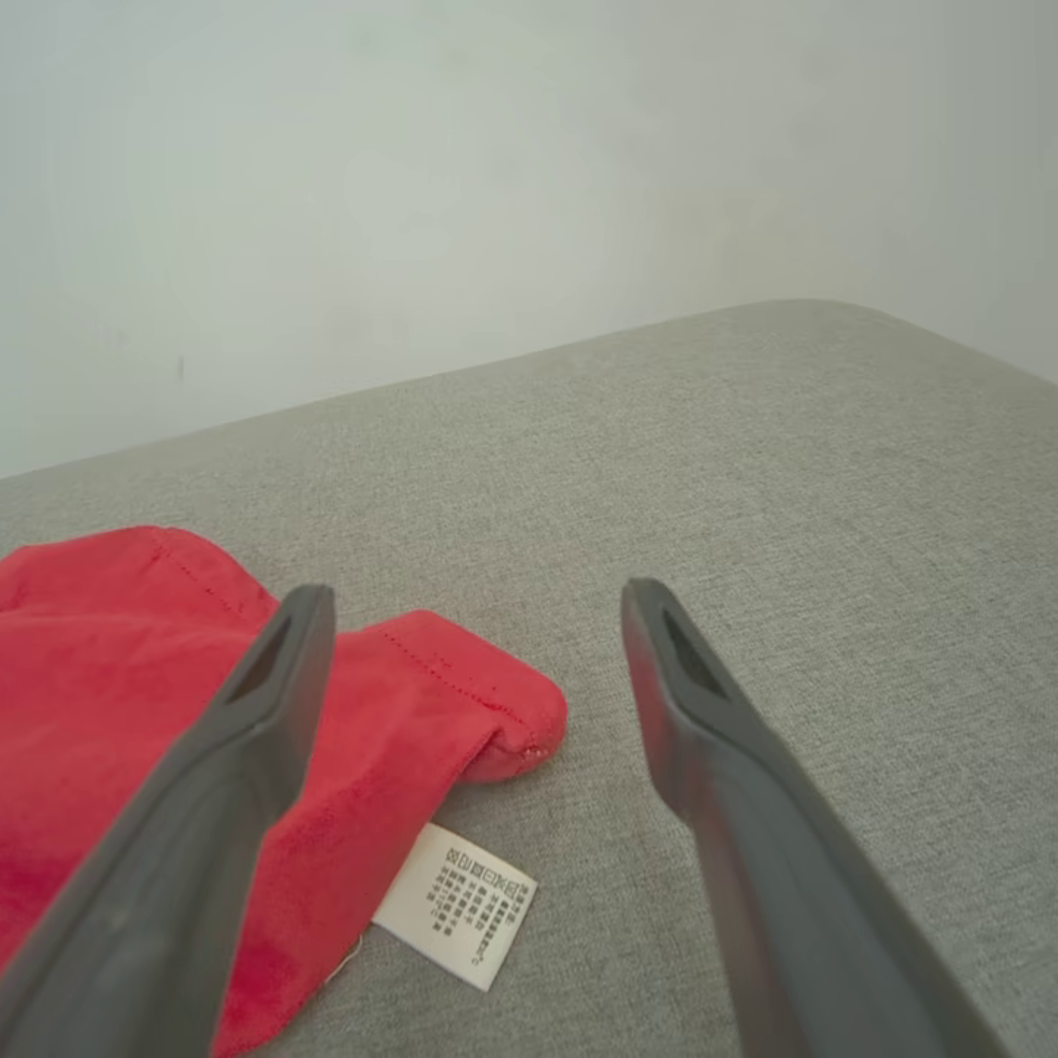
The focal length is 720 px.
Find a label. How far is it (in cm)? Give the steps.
Location: (456, 901)
Endpoints: (398, 873), (514, 939)
Size in the image = √((514 − 398)² + (939 − 873)²) = 133 px
Actual size ≈ 3.4 cm
Distance = focal length × actual size ÷ size in the image = 720 × 3.4 ÷ 133 = 18.4 cm
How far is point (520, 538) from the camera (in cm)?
27.3
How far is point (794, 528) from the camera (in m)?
0.259
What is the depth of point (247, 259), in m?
0.560
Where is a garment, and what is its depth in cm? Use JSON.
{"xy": [46, 735], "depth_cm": 18.9}
